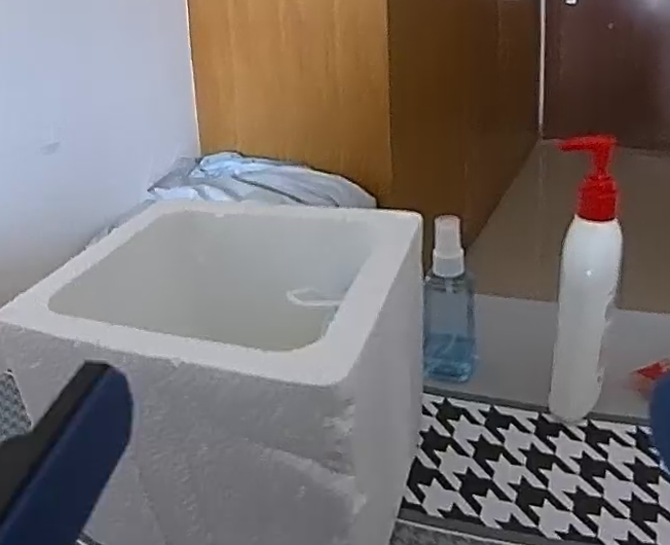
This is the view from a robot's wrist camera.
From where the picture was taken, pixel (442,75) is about 1.801 metres away.
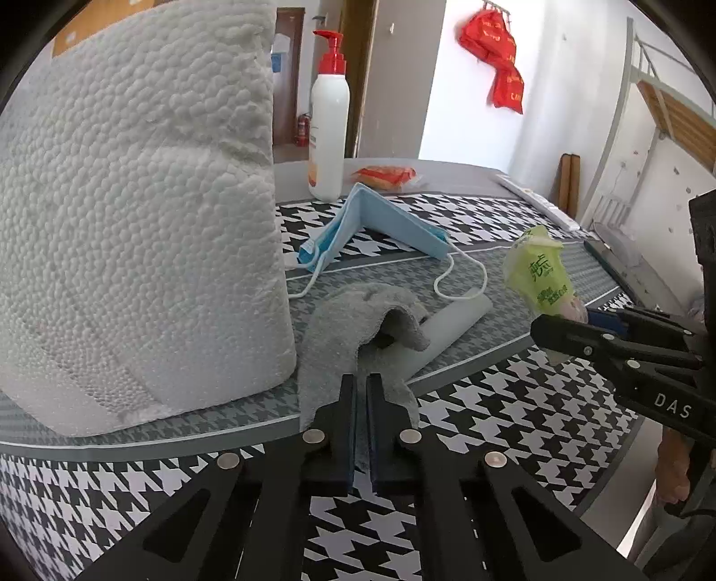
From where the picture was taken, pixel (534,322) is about 0.136 metres away.
